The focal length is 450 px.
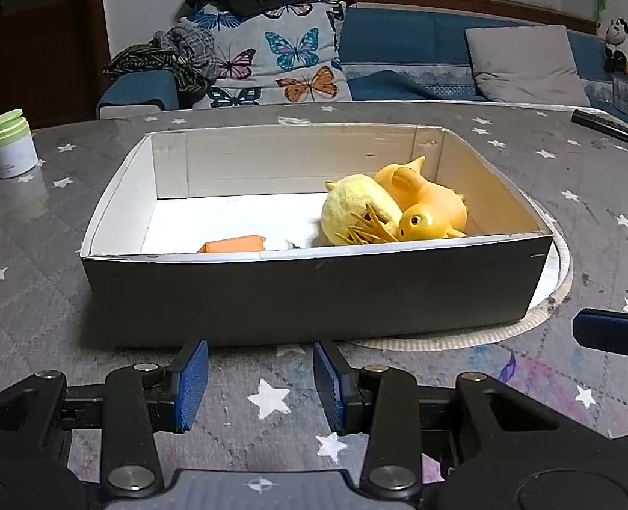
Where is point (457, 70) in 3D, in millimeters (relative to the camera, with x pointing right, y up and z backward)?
(696, 858, -1910)

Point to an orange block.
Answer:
[233, 244]

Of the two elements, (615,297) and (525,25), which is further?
(525,25)

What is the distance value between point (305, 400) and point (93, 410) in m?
0.16

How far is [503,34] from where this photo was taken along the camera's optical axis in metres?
1.79

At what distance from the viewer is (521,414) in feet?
0.27

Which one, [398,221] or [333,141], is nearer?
[398,221]

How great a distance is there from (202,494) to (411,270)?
0.650 ft

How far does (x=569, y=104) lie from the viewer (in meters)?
1.78

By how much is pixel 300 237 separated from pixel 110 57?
1949mm

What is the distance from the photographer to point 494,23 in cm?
189.8

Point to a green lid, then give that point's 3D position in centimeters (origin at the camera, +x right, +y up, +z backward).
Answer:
(8, 127), at (-36.9, 15.5, -43.7)

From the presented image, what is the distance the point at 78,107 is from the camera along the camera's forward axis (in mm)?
2040

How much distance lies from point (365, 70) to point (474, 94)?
0.53 m

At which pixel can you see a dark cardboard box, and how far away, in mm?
(308, 294), 241 mm

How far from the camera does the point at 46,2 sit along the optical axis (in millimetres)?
1699

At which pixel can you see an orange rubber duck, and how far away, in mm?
(431,210), 292 mm

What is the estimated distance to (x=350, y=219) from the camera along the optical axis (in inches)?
12.08

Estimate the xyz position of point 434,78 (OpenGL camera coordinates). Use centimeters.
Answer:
(57.0, 79.9, -189.2)

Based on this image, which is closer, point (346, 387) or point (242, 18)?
point (346, 387)

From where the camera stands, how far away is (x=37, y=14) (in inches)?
67.85

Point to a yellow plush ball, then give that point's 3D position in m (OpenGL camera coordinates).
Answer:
[359, 210], at (0.031, 0.030, -0.306)
